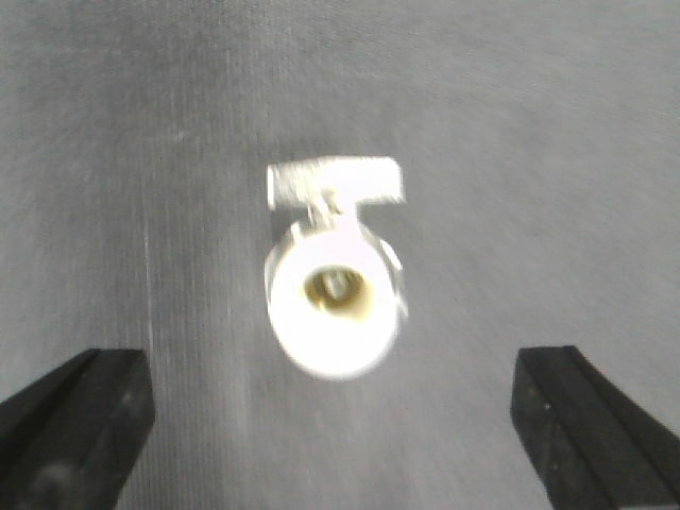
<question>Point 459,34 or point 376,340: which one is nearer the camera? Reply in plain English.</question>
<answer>Closer: point 376,340</answer>
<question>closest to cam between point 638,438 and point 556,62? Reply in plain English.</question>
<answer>The closer one is point 638,438.</answer>
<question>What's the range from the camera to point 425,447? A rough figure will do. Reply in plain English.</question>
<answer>23 cm, roughly.</answer>
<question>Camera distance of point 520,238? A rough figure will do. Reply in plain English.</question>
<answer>Its depth is about 22 cm.</answer>
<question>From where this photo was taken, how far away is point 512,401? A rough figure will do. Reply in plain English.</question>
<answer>Looks like 11 cm.</answer>
